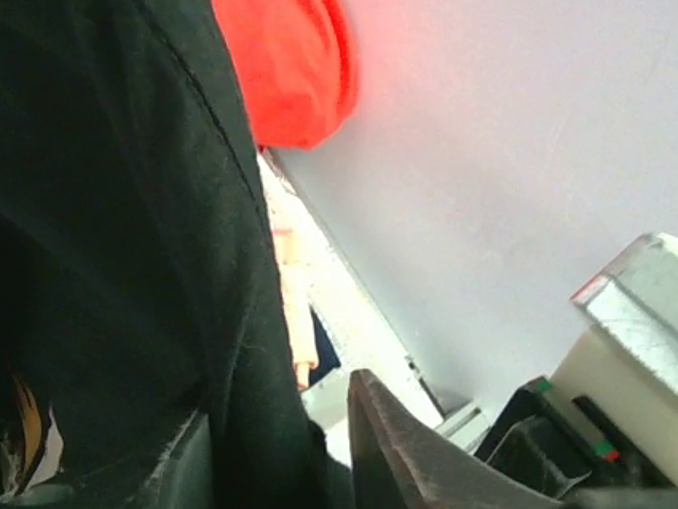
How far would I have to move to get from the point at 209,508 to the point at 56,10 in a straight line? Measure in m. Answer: 0.103 metres
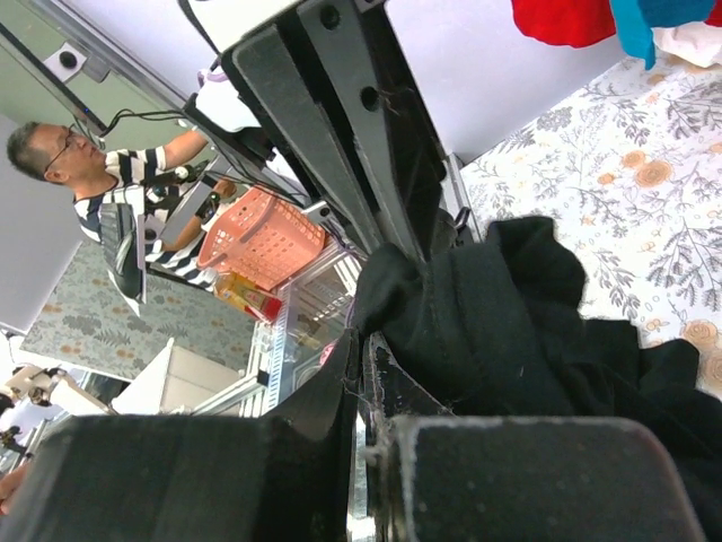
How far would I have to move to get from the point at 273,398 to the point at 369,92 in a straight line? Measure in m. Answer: 0.774 metres
